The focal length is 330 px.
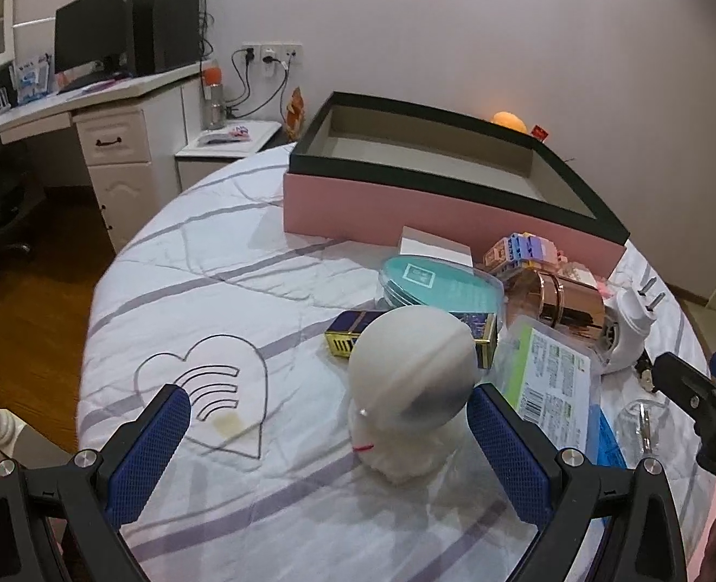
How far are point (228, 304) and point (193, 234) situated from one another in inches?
2.99

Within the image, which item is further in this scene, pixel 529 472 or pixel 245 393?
pixel 245 393

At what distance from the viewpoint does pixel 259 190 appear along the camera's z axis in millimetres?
269

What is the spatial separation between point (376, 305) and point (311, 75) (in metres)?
1.27

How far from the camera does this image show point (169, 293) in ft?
0.56

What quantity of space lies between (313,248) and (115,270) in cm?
13.9

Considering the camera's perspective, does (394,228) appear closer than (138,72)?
Yes

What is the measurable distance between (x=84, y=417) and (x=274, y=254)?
0.495 feet

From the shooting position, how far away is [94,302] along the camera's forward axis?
16.7cm

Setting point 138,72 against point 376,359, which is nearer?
point 376,359

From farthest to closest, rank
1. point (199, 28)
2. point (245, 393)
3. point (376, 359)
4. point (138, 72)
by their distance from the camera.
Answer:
point (199, 28) > point (138, 72) > point (245, 393) > point (376, 359)

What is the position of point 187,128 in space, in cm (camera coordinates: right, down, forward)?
(-61.1, -60.0, 100.9)

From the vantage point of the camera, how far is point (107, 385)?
0.12 metres

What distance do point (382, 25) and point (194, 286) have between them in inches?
50.44

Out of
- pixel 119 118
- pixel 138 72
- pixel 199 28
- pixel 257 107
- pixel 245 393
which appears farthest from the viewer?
pixel 257 107

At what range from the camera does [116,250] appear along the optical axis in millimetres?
1080

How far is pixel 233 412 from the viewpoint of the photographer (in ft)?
0.43

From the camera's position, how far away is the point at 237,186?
26.8cm

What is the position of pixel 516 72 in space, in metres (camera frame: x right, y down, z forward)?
(0.670, -0.874, 1.034)

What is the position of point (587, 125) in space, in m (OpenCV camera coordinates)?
(1.071, -0.740, 1.124)

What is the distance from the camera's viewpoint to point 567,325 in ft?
0.54

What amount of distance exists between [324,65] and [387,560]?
4.582ft

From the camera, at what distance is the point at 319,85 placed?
1.14 meters
